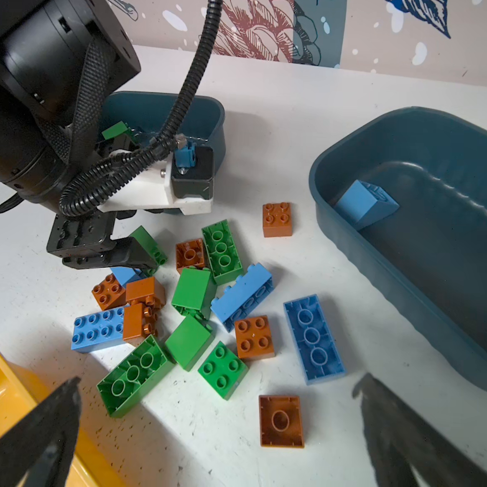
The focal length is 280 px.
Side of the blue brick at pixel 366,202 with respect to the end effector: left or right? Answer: Right
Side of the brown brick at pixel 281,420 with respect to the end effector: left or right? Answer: Right
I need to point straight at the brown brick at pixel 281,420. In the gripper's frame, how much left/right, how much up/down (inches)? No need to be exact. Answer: Right 2 inches, down 5 inches
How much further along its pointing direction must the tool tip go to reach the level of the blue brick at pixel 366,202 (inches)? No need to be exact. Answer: 8 inches
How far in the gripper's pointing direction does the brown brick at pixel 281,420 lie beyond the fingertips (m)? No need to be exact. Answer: 0.07 meters
